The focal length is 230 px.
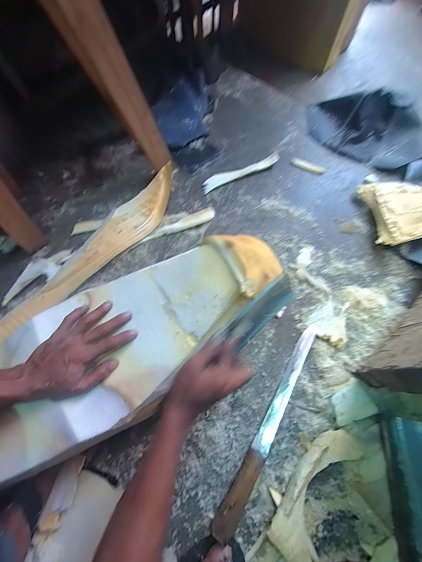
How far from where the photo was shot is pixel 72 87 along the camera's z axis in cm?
78.8

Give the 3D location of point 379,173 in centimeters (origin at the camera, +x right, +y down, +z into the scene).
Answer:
(46.4, -29.8, 62.8)

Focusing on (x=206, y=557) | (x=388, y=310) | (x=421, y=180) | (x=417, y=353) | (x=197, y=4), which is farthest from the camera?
(x=197, y=4)

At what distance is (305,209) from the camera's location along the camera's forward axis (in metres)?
0.61

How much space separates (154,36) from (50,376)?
3.860 ft

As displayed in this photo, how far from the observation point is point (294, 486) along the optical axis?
39.7cm

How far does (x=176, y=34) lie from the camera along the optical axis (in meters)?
0.97

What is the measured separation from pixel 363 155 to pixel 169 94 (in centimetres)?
61.7

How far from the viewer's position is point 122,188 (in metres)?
0.65

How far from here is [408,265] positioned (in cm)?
53.6

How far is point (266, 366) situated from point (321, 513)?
0.834 feet

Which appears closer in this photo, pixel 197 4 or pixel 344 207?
pixel 344 207

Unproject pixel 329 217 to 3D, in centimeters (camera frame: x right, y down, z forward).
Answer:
(31.3, -16.8, 60.1)

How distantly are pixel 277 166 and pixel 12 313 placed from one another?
2.540ft

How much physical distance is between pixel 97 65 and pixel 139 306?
0.42 meters

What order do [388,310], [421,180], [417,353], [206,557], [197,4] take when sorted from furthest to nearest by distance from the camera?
[197,4] > [421,180] > [388,310] > [206,557] > [417,353]

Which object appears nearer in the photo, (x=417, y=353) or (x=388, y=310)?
(x=417, y=353)

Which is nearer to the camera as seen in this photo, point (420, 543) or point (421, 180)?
point (420, 543)

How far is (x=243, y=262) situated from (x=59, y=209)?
0.57 m

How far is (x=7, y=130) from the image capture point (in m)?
0.62

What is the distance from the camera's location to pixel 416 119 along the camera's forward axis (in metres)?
0.63

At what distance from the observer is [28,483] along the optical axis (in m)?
0.39

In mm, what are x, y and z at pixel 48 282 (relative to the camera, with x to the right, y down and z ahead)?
(-394, 3, 550)
